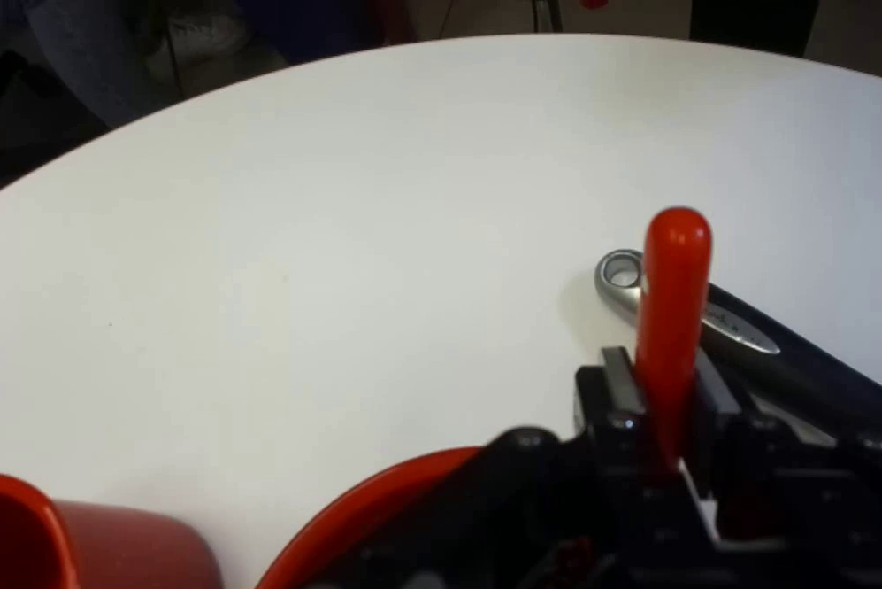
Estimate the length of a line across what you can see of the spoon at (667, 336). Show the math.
Real size ≈ 1.3 cm
Edge pixels: (638, 334), (699, 339)
Size in pixels = √((699 - 638)² + (339 - 334)²) = 61 px
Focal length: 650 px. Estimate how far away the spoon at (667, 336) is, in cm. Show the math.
Distance from the camera = focal length × real size / size in pixels = 650 × 1.3 / 61 = 13.9 cm
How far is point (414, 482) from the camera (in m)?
0.184
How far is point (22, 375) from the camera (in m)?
0.317
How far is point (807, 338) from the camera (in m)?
0.252
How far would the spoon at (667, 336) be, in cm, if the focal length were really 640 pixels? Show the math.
Distance from the camera = focal length × real size / size in pixels = 640 × 1.3 / 61 = 13.6 cm
